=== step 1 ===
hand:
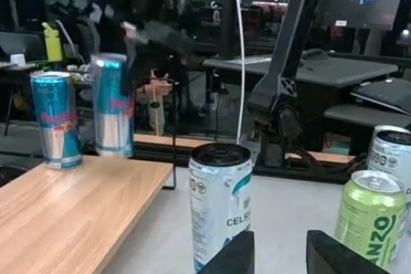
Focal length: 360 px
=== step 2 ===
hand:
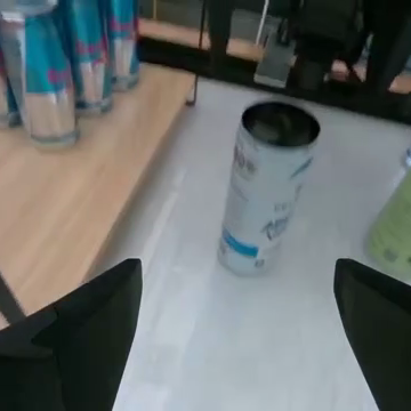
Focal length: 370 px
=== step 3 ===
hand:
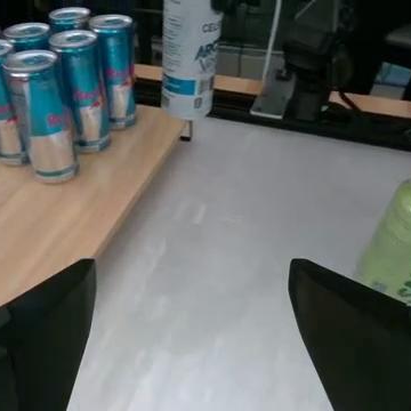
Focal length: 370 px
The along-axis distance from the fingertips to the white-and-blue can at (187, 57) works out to 297 mm.
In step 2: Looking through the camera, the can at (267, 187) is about 257 mm away.
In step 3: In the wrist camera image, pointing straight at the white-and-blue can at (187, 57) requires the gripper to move up.
